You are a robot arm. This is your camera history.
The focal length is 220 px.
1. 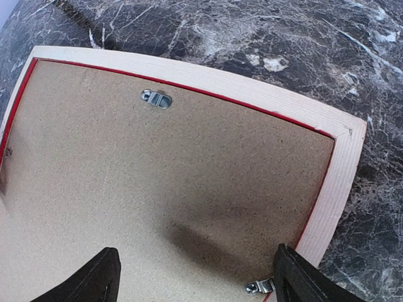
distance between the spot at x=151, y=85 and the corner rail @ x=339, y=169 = 0.131 m
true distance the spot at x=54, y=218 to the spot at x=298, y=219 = 0.186 m
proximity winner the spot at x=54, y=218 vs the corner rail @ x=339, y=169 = The corner rail @ x=339, y=169
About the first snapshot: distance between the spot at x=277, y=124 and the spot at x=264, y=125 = 0.008 m
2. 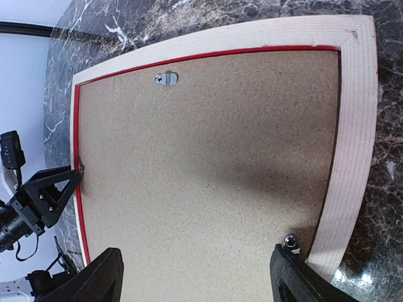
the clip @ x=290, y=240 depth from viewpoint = 0.096 m
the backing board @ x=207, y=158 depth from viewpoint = 0.126 m
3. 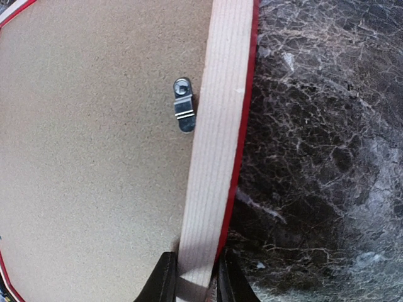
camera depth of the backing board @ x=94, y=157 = 0.109 m
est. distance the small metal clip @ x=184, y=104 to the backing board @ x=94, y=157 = 0.059 m
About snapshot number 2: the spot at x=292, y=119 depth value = 0.092 m
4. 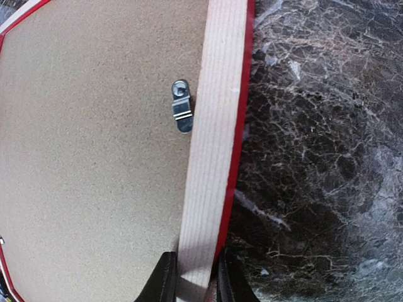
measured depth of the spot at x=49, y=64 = 0.133 m
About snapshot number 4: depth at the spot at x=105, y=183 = 0.116 m
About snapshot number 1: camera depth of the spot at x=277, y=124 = 0.114 m
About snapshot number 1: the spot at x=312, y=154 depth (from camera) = 0.109 m
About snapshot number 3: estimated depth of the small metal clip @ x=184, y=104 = 0.087 m
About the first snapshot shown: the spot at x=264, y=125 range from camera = 0.116 m
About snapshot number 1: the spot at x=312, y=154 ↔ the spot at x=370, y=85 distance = 0.070 m
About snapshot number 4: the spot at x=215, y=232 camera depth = 0.080 m
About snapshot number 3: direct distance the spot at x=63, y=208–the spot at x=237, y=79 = 0.131 m
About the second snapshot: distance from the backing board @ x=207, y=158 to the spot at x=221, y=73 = 0.049 m
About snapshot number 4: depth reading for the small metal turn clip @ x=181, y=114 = 0.095 m
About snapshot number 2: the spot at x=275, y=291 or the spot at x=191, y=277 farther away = The spot at x=191, y=277
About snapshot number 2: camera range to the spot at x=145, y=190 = 0.172 m
